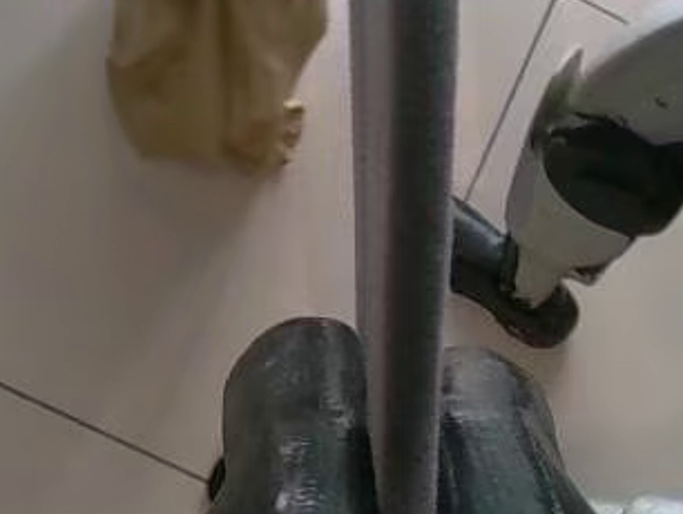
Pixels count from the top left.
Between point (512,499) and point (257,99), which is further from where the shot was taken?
That's point (257,99).
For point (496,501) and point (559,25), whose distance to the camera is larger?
Point (559,25) is the farther one.
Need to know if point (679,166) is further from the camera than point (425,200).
Yes.
